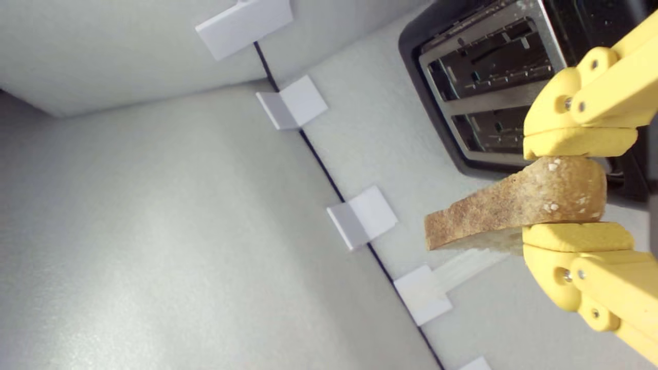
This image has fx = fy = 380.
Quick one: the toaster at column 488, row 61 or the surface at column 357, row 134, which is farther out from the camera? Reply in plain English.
Between the surface at column 357, row 134 and the toaster at column 488, row 61, the object deeper in the scene is the surface at column 357, row 134.
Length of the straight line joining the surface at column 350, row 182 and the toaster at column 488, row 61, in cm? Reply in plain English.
The segment joining the surface at column 350, row 182 and the toaster at column 488, row 61 has a length of 24.2 cm.
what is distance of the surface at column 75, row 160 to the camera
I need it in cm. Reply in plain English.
From the viewpoint of this photo, the surface at column 75, row 160 is 43.9 cm away.
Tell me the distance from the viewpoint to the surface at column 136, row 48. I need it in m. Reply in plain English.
In this image, the depth of the surface at column 136, row 48 is roughly 0.430 m.
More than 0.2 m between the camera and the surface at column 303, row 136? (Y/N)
Y.
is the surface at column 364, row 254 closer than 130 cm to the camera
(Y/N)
Y.
